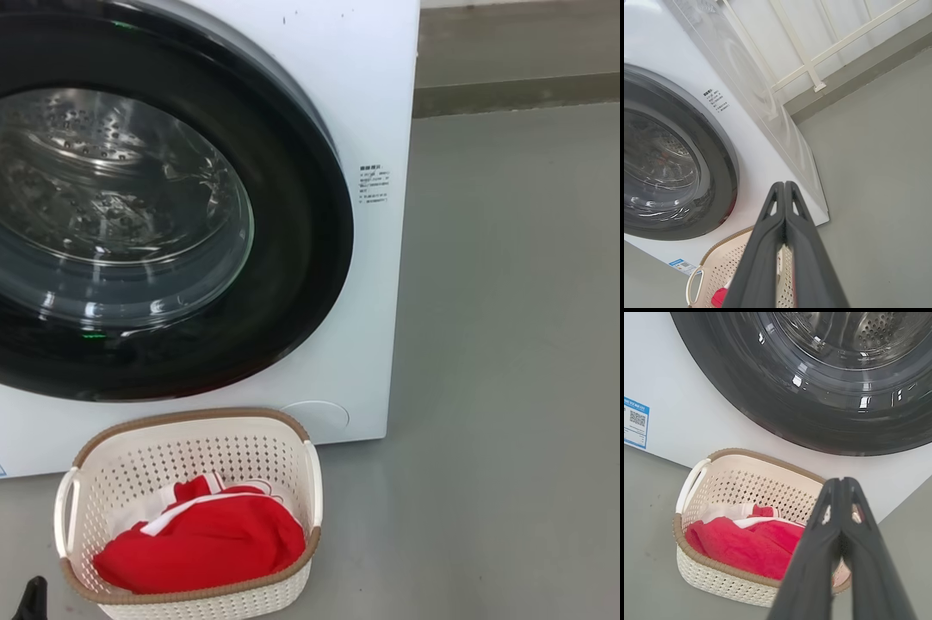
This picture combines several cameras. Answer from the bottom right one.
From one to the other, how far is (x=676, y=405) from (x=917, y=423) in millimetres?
427

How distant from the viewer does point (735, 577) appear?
420 mm

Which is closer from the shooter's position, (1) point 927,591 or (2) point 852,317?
(2) point 852,317

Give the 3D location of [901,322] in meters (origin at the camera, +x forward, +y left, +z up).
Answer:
(0.399, -0.186, 0.221)

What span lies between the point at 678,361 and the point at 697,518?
279 mm

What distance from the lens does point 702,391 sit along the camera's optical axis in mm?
525

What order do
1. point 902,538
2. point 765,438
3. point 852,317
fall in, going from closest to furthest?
point 852,317 < point 765,438 < point 902,538

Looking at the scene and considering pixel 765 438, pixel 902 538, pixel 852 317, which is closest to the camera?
pixel 852 317

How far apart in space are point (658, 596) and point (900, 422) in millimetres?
478

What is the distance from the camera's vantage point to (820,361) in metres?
0.476

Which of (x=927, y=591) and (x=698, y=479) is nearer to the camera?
(x=698, y=479)

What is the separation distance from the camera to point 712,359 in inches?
17.24

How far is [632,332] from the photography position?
0.484 m

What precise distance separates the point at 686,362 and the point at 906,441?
1.261 ft

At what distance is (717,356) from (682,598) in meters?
0.387

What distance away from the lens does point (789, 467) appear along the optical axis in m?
0.588

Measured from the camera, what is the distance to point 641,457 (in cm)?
66.9

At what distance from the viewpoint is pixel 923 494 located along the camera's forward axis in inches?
37.86

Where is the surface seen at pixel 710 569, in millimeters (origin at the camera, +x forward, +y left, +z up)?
(412, 88, -140)

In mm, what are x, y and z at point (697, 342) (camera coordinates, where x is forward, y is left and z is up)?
(428, 110, 174)

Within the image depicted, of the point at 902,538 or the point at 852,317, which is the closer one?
the point at 852,317

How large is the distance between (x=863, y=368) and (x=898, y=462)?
0.200 metres

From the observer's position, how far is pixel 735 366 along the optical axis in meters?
0.439
